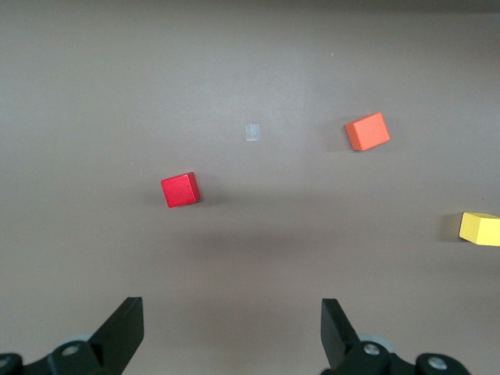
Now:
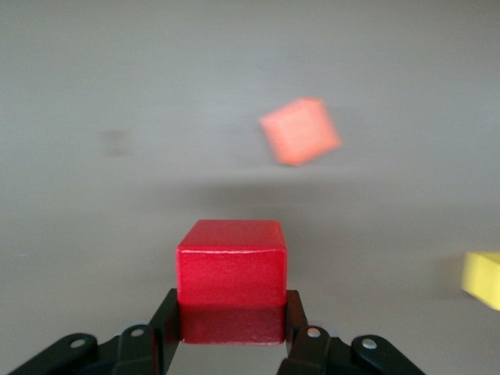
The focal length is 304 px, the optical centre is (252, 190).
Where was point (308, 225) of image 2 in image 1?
[365, 189]
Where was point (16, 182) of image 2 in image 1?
[189, 151]
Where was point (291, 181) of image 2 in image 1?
[357, 161]
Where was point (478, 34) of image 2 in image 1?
[475, 81]
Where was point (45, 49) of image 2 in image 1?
[219, 72]
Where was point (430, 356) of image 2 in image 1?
[432, 277]
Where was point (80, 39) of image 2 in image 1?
[240, 67]
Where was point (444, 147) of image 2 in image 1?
[450, 146]
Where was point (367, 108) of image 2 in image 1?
[406, 120]
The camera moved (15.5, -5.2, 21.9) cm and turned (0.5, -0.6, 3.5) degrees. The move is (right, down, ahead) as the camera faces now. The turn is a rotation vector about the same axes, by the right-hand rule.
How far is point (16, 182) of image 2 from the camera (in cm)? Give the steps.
Same point in image 1: (189, 151)
Lens distortion: small
Corrected for the turn = (189, 151) rotated by (-0.5, 0.6, -3.5) degrees = (190, 158)
Shift in x = 190 - 16 = 174 px
Pixels from centre = 190 - 252 = -62 px
Depth = (focal length · move right - pixels from centre · move ahead) / shift = (304 · 15.5 - (-62) · 21.9) / 174 = (4712 - (-1357.8)) / 174 = 6069.8 / 174 = 34.9 cm
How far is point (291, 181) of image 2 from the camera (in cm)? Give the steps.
Same point in image 1: (357, 161)
Lens distortion: small
Corrected for the turn = (357, 161) rotated by (-0.5, 0.6, -3.5) degrees = (359, 157)
Shift in x = 359 - 291 = 68 px
Pixels from centre = 359 - 252 = 107 px
Depth = (focal length · move right - pixels from centre · move ahead) / shift = (304 · 15.5 - 107 · 21.9) / 68 = (4712 - 2343.3) / 68 = 2368.7 / 68 = 34.8 cm
